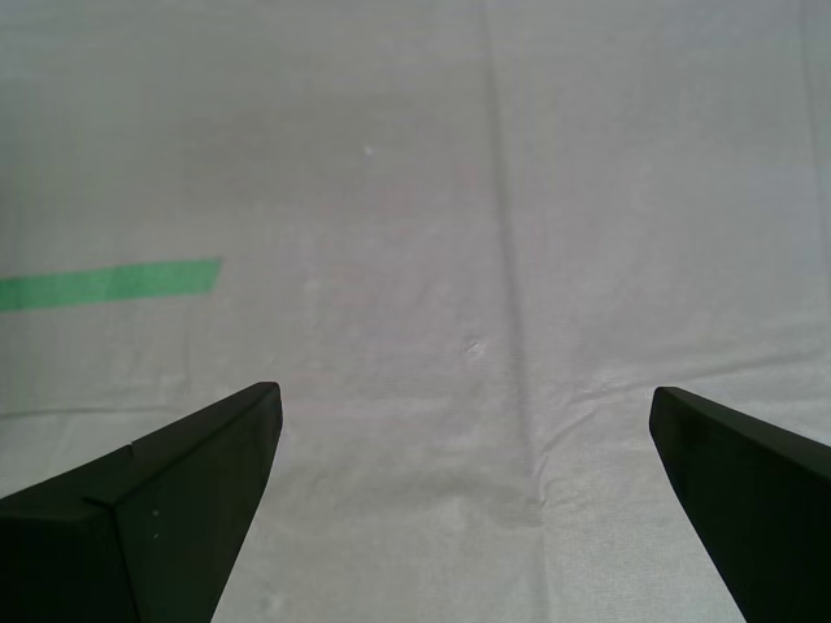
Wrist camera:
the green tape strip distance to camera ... 28 cm
